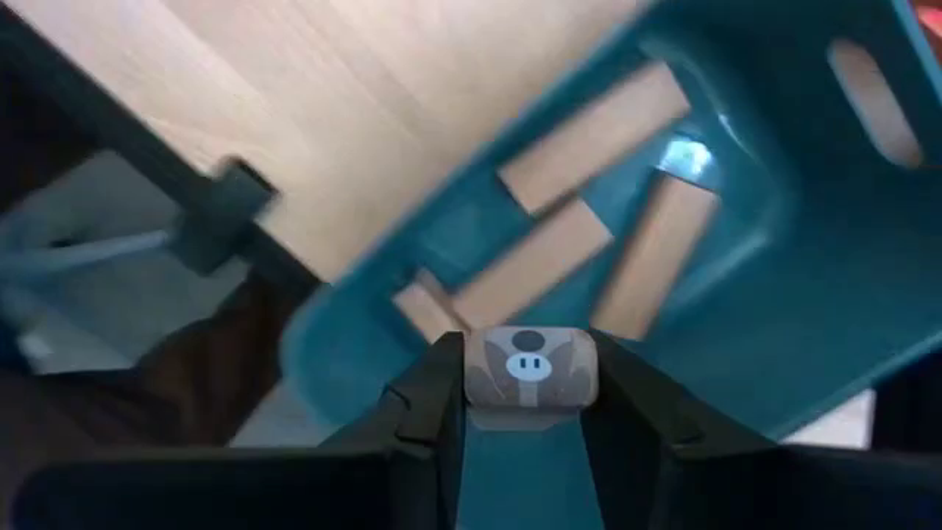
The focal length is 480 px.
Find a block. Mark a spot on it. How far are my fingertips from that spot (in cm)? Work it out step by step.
Where the fingertips would meet: at (520, 349), depth ≈ 10.9 cm
Block: at (642, 105), depth ≈ 17.9 cm
Forward = object depth − fingertip depth = 17.9 − 10.9 = 7.0 cm
Right of the fingertips ≈ 5.3 cm
Down from the fingertips ≈ -8.0 cm
Straight-line distance = √(forward² + right² + down²) = √(7.0² + 5.3² + (-8.0)²) = 11.9 cm
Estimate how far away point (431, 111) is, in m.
0.196
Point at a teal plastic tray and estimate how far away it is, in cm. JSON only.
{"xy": [802, 311], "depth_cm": 18.3}
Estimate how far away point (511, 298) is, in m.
0.214
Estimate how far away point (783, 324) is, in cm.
18.5
